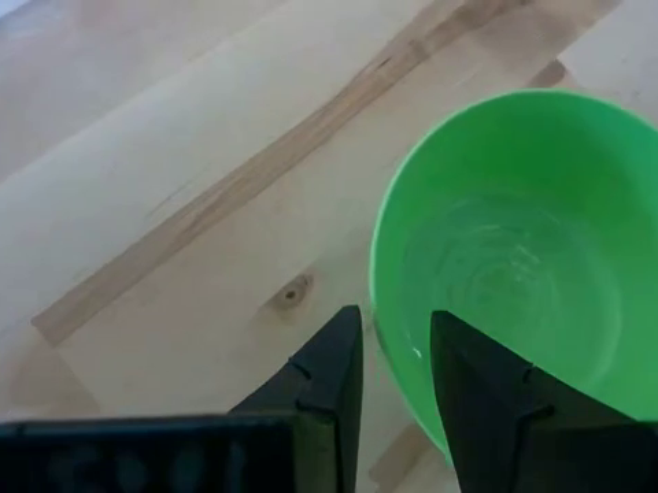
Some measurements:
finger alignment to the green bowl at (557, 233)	6.4 cm to the right, 0.4 cm up.
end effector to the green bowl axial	6.4 cm.
